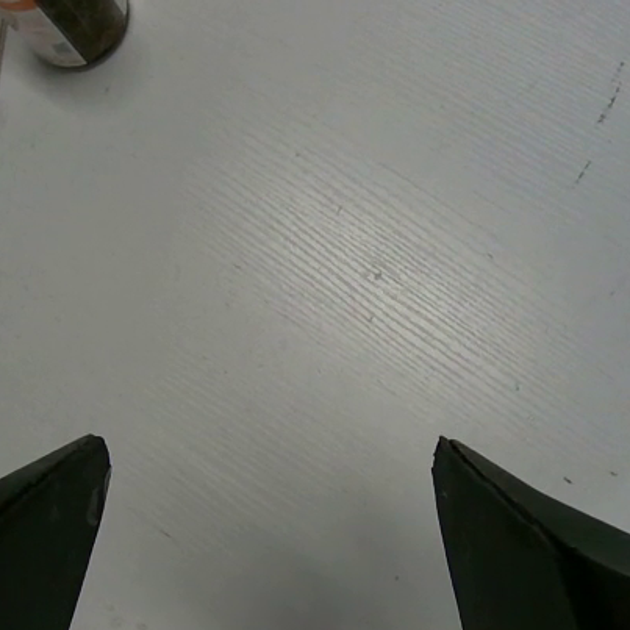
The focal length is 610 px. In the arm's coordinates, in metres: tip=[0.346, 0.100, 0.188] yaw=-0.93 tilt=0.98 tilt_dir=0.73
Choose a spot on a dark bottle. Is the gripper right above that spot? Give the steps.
Dark bottle: pixel (80, 32)
Where the gripper would land: (328, 444)
Error right in the picture ≈ -0.128 m
Error up in the picture ≈ 0.214 m
Picture right, in the arm's axes = (cos(yaw), sin(yaw)) = (cos(-0.93), sin(-0.93)) = (0.598, -0.802)
Picture up, in the arm's axes = (-sin(yaw), cos(yaw)) = (0.802, 0.598)
Move = error right * picture right + error up * picture up = -0.128 * (0.598, -0.802) + 0.214 * (0.802, 0.598) = (0.095, 0.231) m
New position = tip + move = (0.346, 0.100) + (0.095, 0.231) = (0.441, 0.331) m
Length of the move = sqrt(0.095^2 + 0.231^2) = 0.250 m
Lined up (within 0.02 m)? 0.250 >= 0.02, so no
